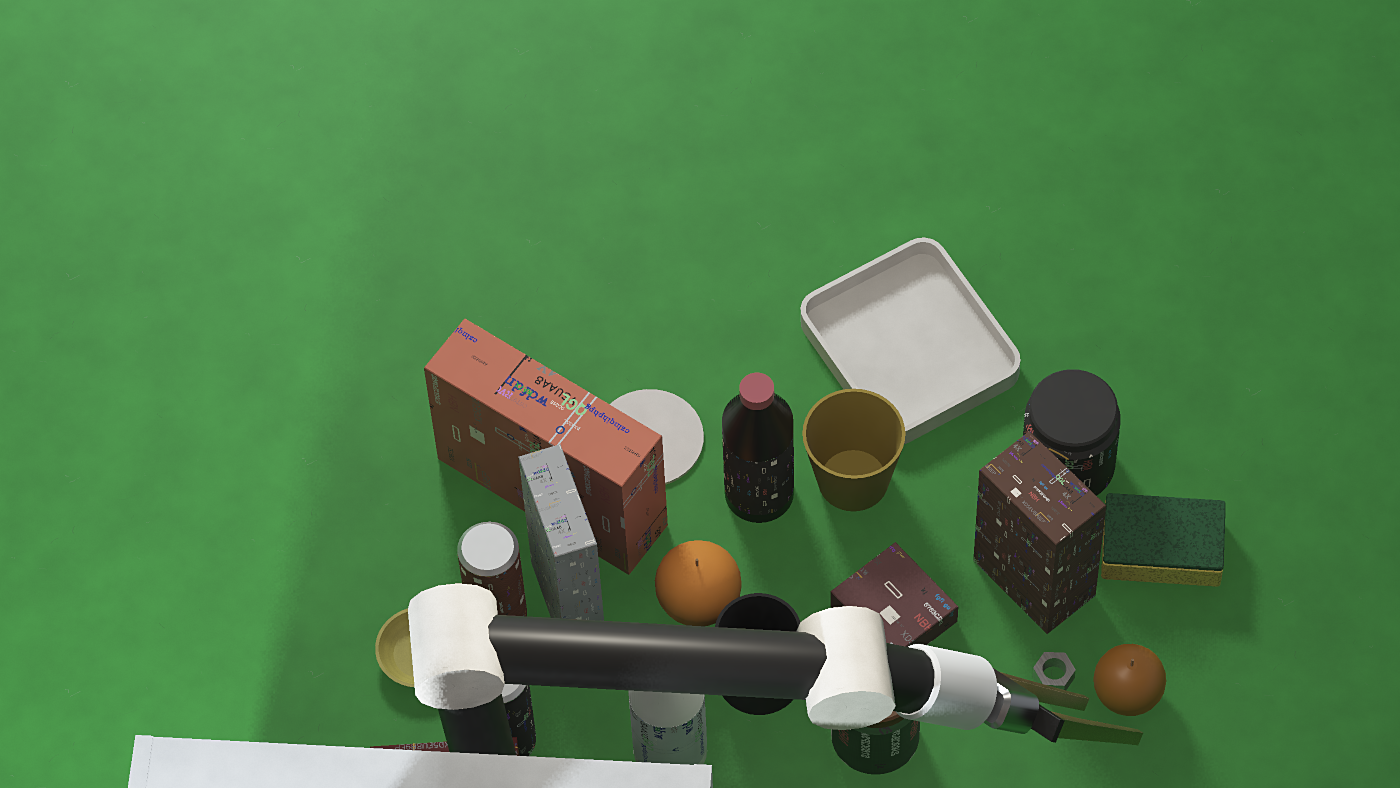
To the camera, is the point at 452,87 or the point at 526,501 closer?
the point at 526,501

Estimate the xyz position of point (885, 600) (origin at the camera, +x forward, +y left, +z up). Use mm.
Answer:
(3879, -163, -181)

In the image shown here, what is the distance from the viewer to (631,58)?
4206 millimetres

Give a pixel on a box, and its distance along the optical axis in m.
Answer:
(537, 413), 3.826 m

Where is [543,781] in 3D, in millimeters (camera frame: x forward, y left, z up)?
(3329, 118, -292)

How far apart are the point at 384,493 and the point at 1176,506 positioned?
709 mm

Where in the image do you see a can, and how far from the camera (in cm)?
[494, 565], 378.9 cm

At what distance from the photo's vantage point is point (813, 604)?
3.914m

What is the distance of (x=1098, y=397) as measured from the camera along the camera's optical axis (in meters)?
3.888

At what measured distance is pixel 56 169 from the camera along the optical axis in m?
4.159

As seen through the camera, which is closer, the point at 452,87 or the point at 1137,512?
the point at 1137,512

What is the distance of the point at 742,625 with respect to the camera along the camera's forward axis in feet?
12.678

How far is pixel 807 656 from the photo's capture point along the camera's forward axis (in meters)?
3.354

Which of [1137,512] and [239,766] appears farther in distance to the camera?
[1137,512]

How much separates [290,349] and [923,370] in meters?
0.580

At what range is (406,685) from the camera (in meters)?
3.865

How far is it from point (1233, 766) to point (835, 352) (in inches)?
21.15

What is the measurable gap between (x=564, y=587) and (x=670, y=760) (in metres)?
0.175

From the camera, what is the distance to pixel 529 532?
3.873m
